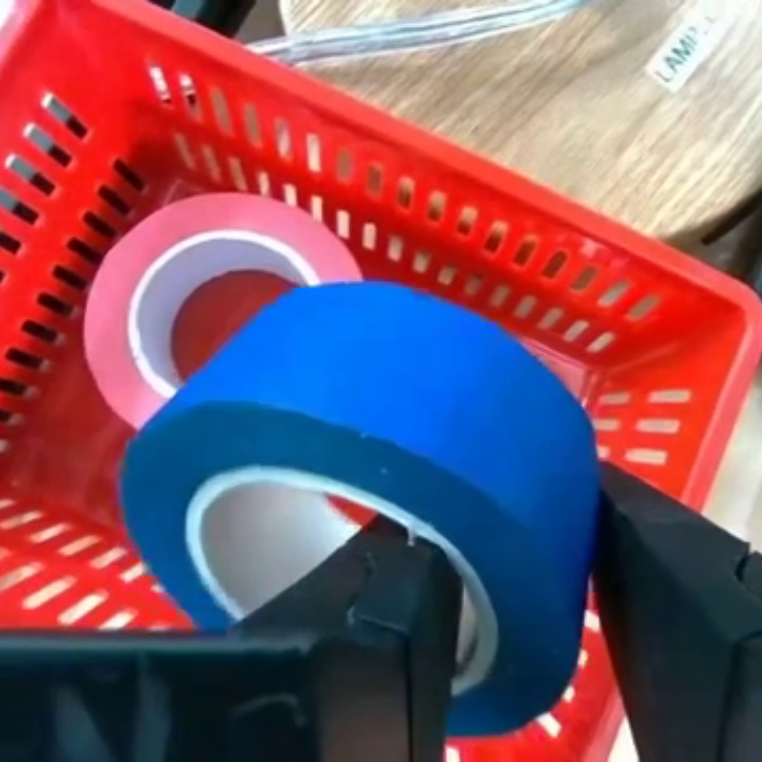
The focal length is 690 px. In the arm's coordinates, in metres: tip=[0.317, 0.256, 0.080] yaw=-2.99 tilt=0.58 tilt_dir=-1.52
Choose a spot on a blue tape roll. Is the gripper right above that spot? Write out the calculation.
Blue tape roll: at (371, 398)
Going straight down, the gripper lands at: (531, 507)
Offset right in the picture ≈ -0.024 m
Offset up in the picture ≈ 0.010 m
Picture right, in the arm's axes = (cos(yaw), sin(yaw)) = (cos(-2.99), sin(-2.99)) = (-0.989, -0.151)
Picture up, in the arm's axes = (-sin(yaw), cos(yaw)) = (0.151, -0.989)
Move = offset right × picture right + offset up × picture up = -0.024 × (-0.989, -0.151) + 0.010 × (0.151, -0.989) = (0.025, -0.006) m
New position = tip + move = (0.317, 0.256) + (0.025, -0.006) = (0.342, 0.250) m
Distance to move = √(0.025² + (-0.006)²) = 0.026 m
Lined up (within 0.02 m)? 0.026 ≥ 0.02, so no
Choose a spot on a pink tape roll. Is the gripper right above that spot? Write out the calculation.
Pink tape roll: at (231, 236)
Going straight down, the gripper lands at: (531, 507)
Offset right in the picture ≈ -0.061 m
Offset up in the picture ≈ 0.062 m
Picture right, in the arm's axes = (cos(yaw), sin(yaw)) = (cos(-2.99), sin(-2.99)) = (-0.989, -0.151)
Picture up, in the arm's axes = (-sin(yaw), cos(yaw)) = (0.151, -0.989)
Move = offset right × picture right + offset up × picture up = -0.061 × (-0.989, -0.151) + 0.062 × (0.151, -0.989) = (0.070, -0.052) m
New position = tip + move = (0.317, 0.256) + (0.070, -0.052) = (0.387, 0.204) m
Distance to move = √(0.070² + (-0.052)²) = 0.087 m
Lined up (within 0.02 m)? 0.087 ≥ 0.02, so no
